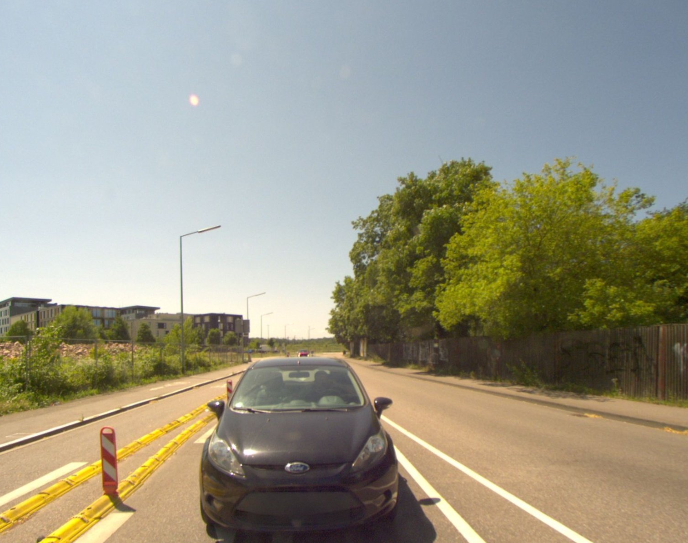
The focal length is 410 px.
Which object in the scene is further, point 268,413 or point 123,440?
point 123,440

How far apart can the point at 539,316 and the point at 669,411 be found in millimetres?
6695

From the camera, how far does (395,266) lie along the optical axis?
2532 cm

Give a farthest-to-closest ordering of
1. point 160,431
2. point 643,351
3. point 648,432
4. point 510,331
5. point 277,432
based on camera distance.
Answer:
1. point 510,331
2. point 643,351
3. point 648,432
4. point 160,431
5. point 277,432

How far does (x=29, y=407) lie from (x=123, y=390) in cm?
527

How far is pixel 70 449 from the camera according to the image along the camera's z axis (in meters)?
6.51

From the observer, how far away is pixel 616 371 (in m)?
12.8

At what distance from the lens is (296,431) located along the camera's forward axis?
3.47m

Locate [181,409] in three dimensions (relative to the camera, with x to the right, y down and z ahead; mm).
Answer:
(-4837, 4004, 11332)

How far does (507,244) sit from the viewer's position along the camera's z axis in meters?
15.9

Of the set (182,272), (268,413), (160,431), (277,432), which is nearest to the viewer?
(277,432)

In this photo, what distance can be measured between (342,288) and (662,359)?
178 ft

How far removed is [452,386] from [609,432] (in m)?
9.42

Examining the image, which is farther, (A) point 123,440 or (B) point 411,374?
(B) point 411,374

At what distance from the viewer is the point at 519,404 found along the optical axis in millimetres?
12835

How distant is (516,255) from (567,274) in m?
2.32

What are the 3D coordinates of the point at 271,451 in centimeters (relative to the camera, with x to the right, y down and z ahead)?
(-59, 143, 309)

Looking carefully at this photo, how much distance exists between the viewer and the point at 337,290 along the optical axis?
64.4 m

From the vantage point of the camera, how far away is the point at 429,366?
1053 inches

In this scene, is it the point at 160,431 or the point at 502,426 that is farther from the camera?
the point at 502,426

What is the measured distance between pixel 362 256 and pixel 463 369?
17689 millimetres

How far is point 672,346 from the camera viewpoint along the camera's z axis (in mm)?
11216

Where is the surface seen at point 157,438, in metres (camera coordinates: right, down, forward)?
(-3.57, 3.12, 7.15)
